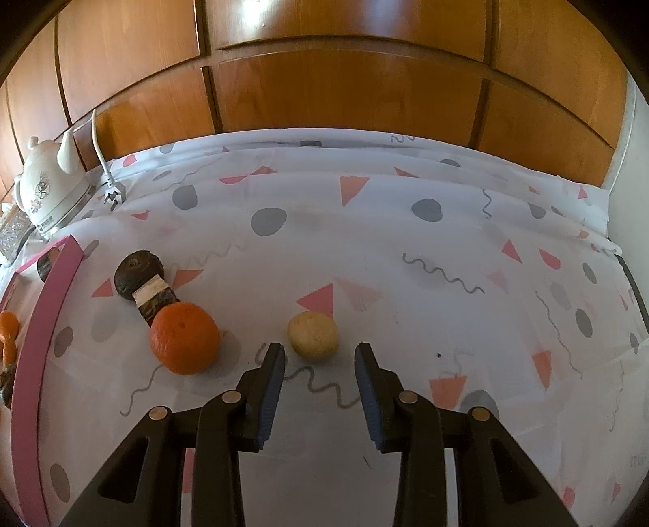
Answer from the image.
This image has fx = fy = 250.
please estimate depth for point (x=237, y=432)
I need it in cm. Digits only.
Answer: 6.2
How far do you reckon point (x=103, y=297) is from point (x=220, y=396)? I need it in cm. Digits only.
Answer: 16.5
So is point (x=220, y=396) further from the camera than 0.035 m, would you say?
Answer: yes
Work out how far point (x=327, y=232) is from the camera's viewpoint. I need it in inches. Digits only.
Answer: 7.4
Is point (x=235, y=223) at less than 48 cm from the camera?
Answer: yes
